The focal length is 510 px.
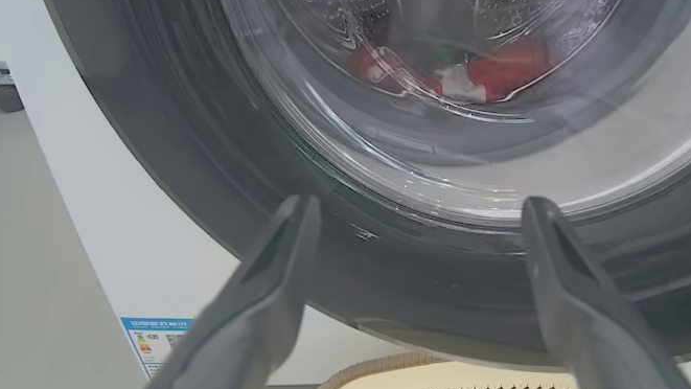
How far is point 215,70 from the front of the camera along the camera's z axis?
315 mm

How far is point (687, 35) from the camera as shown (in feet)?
0.939

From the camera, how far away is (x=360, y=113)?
1.181ft

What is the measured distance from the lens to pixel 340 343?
48.8 cm

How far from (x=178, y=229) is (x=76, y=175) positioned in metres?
0.078

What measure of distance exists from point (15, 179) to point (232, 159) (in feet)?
2.222

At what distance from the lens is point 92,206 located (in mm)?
402

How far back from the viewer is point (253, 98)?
0.328 metres

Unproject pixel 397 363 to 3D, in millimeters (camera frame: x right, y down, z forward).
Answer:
(43, 135, 427)

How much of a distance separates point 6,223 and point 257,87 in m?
0.614

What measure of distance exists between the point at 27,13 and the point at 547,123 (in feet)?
1.091

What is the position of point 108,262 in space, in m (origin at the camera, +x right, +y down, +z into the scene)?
(-0.183, 0.052, 0.440)

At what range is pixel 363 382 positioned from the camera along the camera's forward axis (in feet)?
1.392

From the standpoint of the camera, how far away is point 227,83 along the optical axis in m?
0.319

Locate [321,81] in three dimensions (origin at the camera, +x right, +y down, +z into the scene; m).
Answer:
(-0.017, -0.078, 0.354)

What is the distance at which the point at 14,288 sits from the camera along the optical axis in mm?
691

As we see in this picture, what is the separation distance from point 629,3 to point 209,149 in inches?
11.42

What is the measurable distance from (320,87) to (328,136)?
34 millimetres
